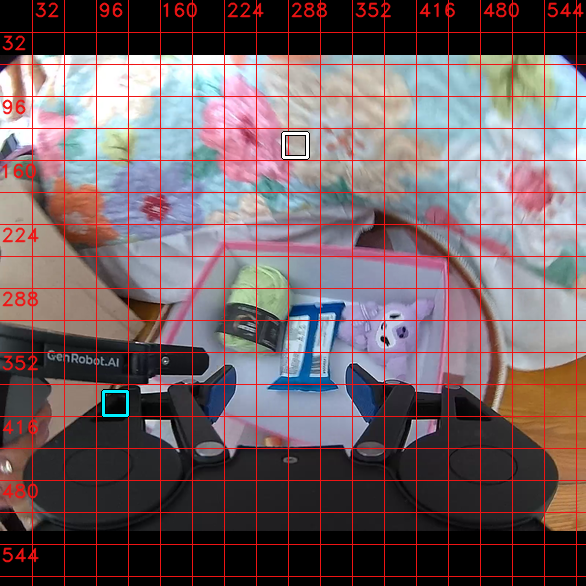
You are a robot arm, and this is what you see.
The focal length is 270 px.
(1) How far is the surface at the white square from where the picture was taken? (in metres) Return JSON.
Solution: {"estimate_m": 0.236}
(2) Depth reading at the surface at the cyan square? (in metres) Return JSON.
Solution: {"estimate_m": 0.069}
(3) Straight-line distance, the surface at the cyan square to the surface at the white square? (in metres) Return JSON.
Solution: {"estimate_m": 0.260}
